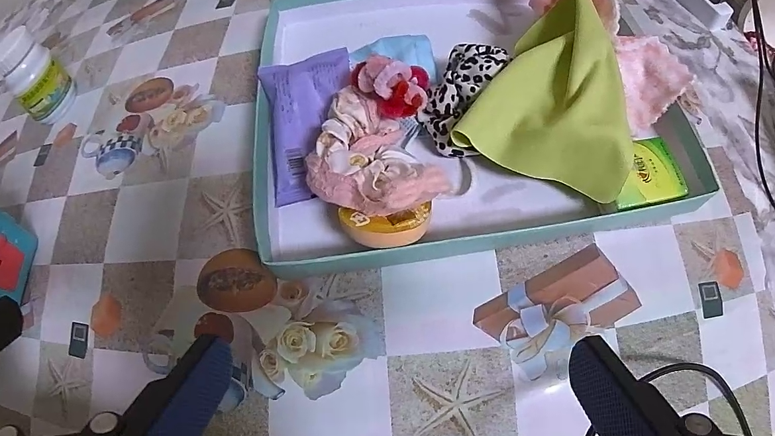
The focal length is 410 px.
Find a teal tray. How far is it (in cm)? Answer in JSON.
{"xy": [526, 235], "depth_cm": 21.2}
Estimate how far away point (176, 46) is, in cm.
32.8
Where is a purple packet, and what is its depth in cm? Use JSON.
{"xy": [297, 115], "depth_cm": 24.3}
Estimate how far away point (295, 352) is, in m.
0.212
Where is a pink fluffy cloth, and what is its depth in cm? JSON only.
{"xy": [648, 75], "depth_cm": 25.4}
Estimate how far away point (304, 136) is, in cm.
24.5
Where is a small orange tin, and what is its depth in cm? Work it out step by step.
Location: (387, 228)
Edge pixels: (343, 230), (430, 223)
Span in the image = √((430 - 343)² + (230 - 223)²) = 87 px
Real span ≈ 4.4 cm
Depth = focal length · real span / span in the image = 410 · 4.4 / 87 = 20.7 cm
